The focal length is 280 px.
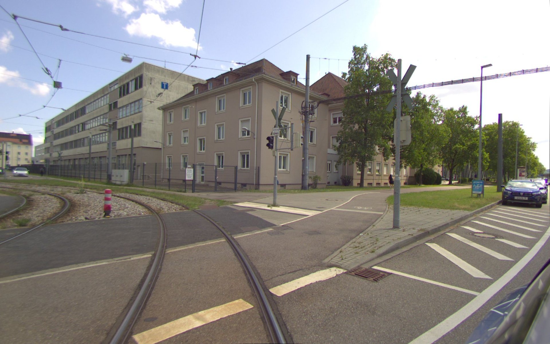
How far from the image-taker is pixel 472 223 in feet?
30.5

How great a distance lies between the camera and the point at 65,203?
474 inches

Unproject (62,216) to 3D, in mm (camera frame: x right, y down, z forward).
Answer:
(-6318, 1392, 8610)

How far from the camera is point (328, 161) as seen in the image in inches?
1581

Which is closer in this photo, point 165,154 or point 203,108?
point 203,108

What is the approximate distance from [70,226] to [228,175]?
72.0ft

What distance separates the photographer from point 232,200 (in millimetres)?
14094

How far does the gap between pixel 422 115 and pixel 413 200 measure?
24.5 meters

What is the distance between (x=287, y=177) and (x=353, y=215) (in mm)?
18654

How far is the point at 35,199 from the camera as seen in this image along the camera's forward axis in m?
13.1

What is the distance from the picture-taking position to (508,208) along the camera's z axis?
1405cm

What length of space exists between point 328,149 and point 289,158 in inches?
504

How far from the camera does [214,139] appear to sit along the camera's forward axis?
31.0 m

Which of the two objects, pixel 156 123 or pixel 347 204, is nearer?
pixel 347 204

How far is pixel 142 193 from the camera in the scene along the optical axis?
58.9 feet

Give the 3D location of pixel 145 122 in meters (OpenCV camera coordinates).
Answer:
(-19.89, -6.99, 45.14)

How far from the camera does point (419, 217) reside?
9.68 meters

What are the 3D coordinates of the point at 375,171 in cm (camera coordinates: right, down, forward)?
(1725, 44, 4699)

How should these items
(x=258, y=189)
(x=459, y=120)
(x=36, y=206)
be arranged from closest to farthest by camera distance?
1. (x=36, y=206)
2. (x=258, y=189)
3. (x=459, y=120)

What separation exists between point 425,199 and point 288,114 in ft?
52.4

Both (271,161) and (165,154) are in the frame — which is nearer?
(271,161)

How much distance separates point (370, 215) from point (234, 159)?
19.9m

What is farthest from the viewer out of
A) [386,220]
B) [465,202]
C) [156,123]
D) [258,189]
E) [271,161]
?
[156,123]
